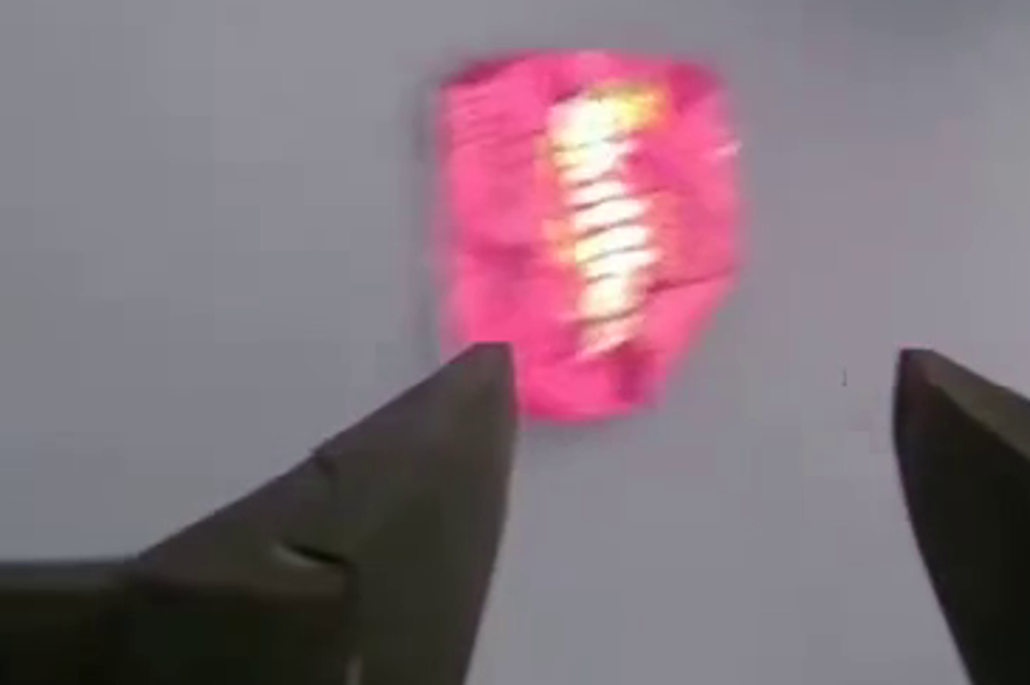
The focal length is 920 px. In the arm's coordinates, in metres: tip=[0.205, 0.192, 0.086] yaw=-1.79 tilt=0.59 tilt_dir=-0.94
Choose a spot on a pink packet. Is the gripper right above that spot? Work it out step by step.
Pink packet: pixel (594, 198)
Spot straight below the gripper: (501, 337)
Error right in the image ≈ 0.019 m
Error up in the image ≈ 0.030 m
Image right, in the arm's axes = (cos(yaw), sin(yaw)) = (cos(-1.79), sin(-1.79)) = (-0.217, -0.976)
Image up, in the arm's axes = (-sin(yaw), cos(yaw)) = (0.976, -0.217)
Move = error right × image right + error up × image up = 0.019 × (-0.217, -0.976) + 0.030 × (0.976, -0.217) = (0.025, -0.025) m
Goal = tip + move = (0.205, 0.192) + (0.025, -0.025) = (0.230, 0.167) m
Length of the move = √(0.025² + (-0.025)²) = 0.035 m
Lined up (within 0.02 m)? 0.035 ≥ 0.02, so no
